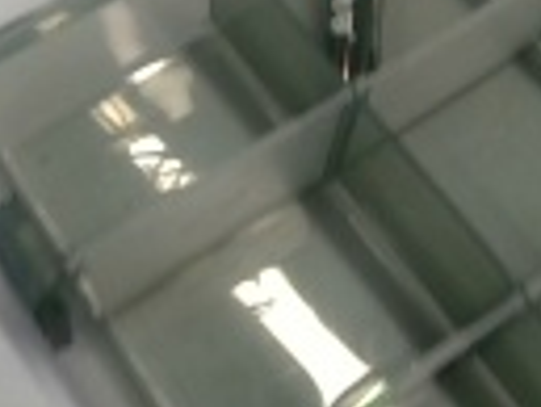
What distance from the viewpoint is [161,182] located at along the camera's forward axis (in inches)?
8.18

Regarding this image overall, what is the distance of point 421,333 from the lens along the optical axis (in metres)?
0.20

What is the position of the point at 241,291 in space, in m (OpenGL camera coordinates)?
(-0.007, -0.019, -0.199)

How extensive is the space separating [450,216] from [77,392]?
84mm

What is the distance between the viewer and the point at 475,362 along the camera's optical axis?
0.642 ft

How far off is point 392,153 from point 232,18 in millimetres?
55

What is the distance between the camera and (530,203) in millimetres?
212

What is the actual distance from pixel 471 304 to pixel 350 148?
0.131ft

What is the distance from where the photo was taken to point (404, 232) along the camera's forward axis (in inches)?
7.92

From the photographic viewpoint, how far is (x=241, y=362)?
0.19 m

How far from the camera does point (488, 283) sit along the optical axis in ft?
0.56

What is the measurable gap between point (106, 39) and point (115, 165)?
29mm

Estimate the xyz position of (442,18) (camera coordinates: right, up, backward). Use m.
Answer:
(0.042, 0.045, -0.228)

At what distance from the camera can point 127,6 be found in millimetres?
195

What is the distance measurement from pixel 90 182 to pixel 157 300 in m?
0.03

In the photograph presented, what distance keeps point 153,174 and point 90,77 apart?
0.091ft

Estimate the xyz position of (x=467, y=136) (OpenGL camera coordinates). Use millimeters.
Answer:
(45, 16, -217)

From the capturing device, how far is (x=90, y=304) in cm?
15.7
